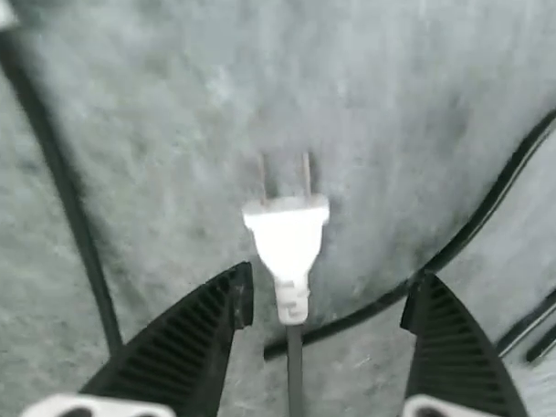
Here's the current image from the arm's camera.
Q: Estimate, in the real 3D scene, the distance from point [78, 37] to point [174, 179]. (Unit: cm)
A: 4.2cm.
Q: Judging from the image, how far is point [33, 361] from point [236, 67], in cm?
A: 11.9cm.
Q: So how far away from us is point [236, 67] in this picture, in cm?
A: 10.9cm.
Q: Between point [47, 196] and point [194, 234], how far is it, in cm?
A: 4.2cm.
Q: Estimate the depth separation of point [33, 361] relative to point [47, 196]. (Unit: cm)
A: 2.4cm.
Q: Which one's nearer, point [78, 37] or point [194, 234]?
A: Point [78, 37].
